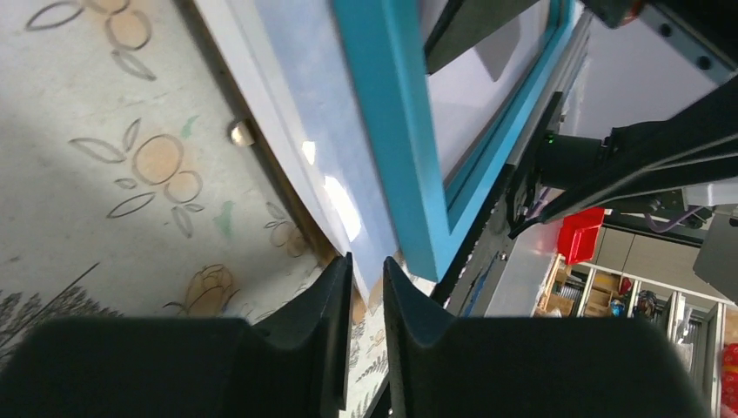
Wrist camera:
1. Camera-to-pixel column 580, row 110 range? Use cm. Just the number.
70.4
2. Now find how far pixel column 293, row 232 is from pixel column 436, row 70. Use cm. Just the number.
10.8
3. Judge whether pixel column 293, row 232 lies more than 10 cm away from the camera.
Yes
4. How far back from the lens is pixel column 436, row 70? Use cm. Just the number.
18.4
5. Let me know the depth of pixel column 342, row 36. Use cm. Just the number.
12.8
